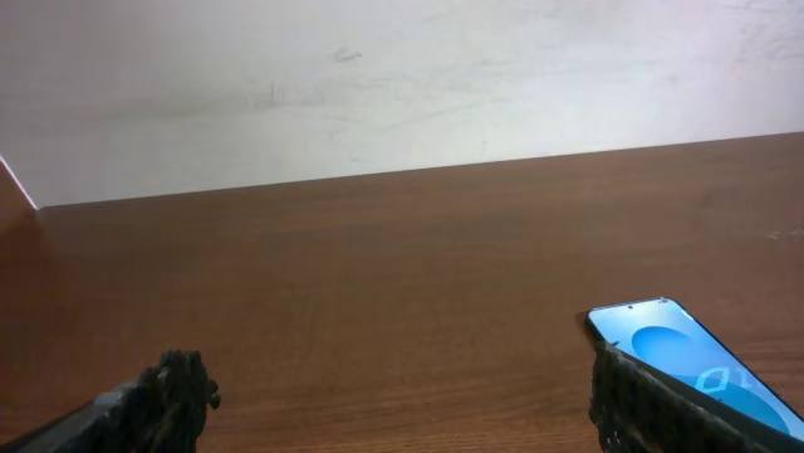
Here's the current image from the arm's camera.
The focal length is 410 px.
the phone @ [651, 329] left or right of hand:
Right
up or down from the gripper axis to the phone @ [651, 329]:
Down
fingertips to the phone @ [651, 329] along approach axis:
16.9 cm
